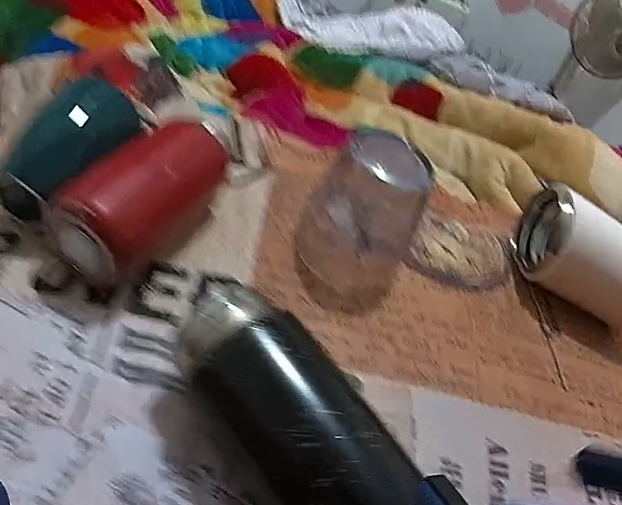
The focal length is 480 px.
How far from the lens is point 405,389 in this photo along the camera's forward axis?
0.877 ft

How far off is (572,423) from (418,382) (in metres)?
0.139

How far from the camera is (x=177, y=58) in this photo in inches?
27.57

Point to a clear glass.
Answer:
(365, 220)

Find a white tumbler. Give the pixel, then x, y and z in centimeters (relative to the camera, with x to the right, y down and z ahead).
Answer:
[591, 259], at (22.5, -0.6, 33.7)

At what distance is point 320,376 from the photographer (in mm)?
190

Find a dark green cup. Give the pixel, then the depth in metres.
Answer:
(72,142), 0.248 metres

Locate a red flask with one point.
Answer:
[142,197]

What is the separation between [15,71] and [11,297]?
445 millimetres

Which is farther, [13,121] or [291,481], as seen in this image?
[13,121]

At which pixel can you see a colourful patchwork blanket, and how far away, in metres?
(177, 9), 0.793 metres

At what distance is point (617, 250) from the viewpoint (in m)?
0.337

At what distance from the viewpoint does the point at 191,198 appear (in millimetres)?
274

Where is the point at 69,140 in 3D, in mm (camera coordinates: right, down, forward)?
(-134, -70, 248)

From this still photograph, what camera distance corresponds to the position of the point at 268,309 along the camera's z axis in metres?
0.204

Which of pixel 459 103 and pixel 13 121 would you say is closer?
pixel 13 121

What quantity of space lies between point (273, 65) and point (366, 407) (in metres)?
0.615

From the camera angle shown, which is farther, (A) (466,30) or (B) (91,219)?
(A) (466,30)

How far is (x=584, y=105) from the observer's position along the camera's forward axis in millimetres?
1950

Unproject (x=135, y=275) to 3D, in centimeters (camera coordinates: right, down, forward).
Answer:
(-10.0, 1.2, 26.4)

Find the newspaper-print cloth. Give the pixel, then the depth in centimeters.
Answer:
(21, 388), 19.4 centimeters

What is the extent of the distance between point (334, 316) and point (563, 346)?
0.206 m

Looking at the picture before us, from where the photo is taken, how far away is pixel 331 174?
283 mm
